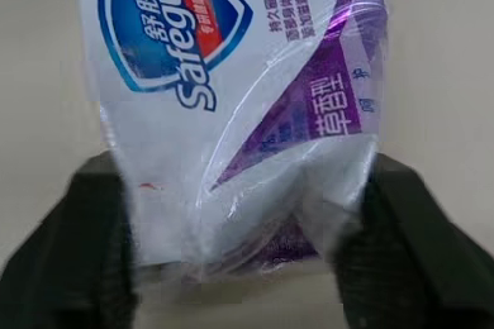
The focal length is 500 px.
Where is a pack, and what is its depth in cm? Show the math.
Pixel: (233, 10)
Edge pixels: (86, 51), (384, 37)
Apparent span = sqrt((384 - 86)^2 + (51 - 37)^2) = 298 px
True span ≈ 5.4 cm
Depth = focal length * true span / apparent span = 500 * 5.4 / 298 = 9.1 cm
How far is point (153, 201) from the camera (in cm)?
7.8
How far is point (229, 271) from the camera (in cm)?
7.7
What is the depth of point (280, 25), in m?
0.092
